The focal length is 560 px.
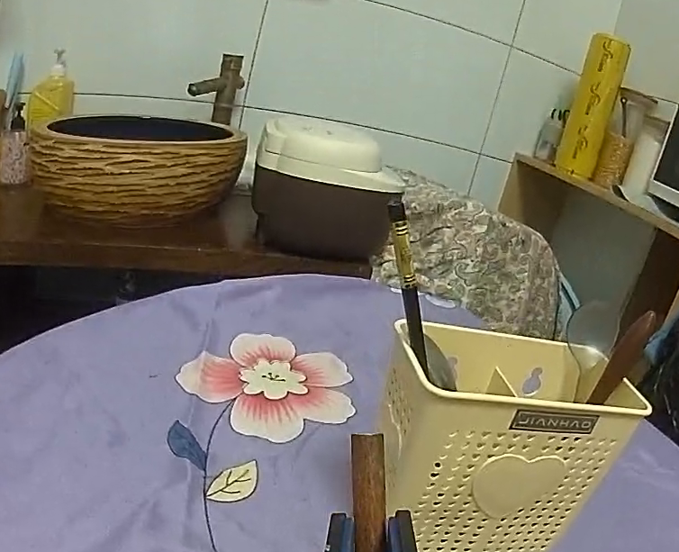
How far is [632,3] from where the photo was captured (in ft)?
3.996

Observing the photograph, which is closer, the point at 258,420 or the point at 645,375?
the point at 258,420

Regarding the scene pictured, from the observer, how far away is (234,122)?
118.1 centimetres

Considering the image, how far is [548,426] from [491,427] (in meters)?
0.033

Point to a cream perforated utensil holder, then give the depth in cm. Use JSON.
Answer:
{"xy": [509, 473], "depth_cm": 26.3}

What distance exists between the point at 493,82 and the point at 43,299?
1142mm

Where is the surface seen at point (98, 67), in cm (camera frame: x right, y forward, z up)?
(-50.9, 105.1, 46.6)

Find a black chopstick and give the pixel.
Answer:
[407,288]

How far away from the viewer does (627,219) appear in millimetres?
1202

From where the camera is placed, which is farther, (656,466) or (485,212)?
(485,212)

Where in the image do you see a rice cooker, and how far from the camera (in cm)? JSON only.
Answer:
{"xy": [320, 189], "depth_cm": 77.7}

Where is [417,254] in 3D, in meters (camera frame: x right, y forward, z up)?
(0.129, 0.923, 0.038)

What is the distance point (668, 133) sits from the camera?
100.0cm

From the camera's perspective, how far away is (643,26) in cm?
118.2

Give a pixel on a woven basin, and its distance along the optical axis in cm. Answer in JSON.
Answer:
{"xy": [135, 167], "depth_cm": 75.4}

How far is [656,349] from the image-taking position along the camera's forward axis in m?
0.837

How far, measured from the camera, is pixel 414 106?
1.269 meters

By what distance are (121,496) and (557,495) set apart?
0.274 m

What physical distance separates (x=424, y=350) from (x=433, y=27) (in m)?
1.137

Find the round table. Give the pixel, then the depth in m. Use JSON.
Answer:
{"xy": [54, 504], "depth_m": 0.299}

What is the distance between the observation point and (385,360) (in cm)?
55.8

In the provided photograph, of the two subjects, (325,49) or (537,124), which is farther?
(537,124)

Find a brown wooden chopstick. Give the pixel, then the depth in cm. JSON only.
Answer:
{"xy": [369, 504], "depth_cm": 10.9}
